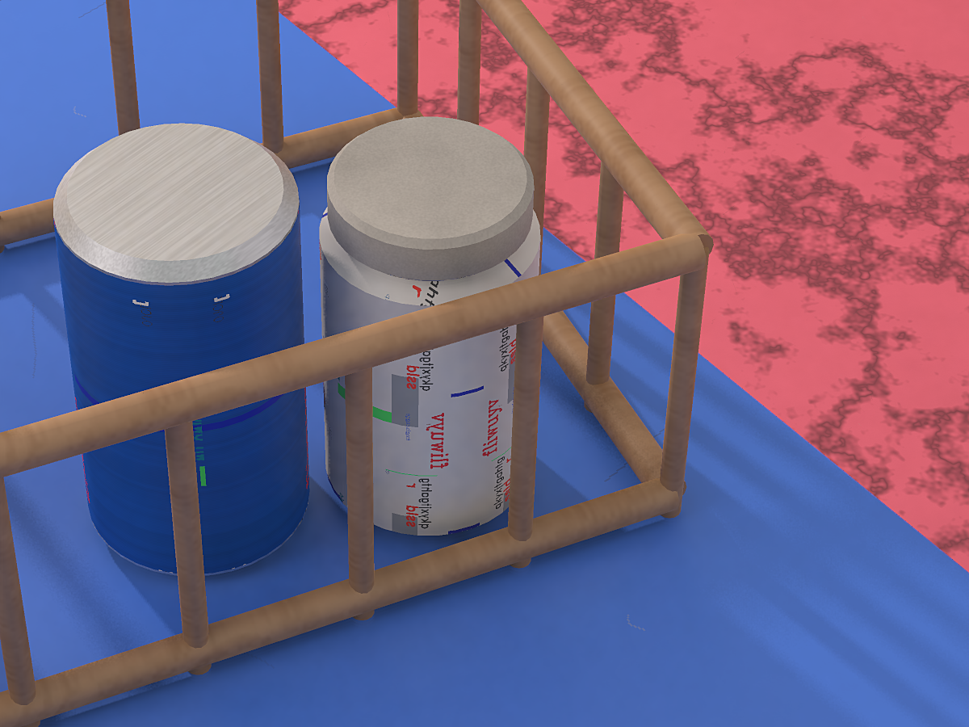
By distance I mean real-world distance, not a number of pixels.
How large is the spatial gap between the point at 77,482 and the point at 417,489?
4.31 inches

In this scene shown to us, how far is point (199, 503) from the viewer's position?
72.0 centimetres

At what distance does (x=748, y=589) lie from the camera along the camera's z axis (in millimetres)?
747

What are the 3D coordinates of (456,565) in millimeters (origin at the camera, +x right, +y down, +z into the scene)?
(-8, 59, 737)

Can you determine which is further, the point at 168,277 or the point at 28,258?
the point at 28,258

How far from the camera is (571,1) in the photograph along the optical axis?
2307mm

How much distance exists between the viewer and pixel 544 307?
26.75 inches

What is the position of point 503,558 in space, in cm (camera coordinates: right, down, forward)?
(0.6, 5.7, 74.2)

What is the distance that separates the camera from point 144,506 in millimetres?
723

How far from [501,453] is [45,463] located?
0.155 m

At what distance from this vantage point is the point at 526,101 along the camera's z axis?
77.4 cm

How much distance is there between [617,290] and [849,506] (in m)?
0.130

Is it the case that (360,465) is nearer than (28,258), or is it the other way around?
(360,465)

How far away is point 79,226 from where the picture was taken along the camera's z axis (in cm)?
67.2

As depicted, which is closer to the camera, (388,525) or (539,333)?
(539,333)

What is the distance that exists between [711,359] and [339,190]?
1.292m

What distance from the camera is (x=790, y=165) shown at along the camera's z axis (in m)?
2.142
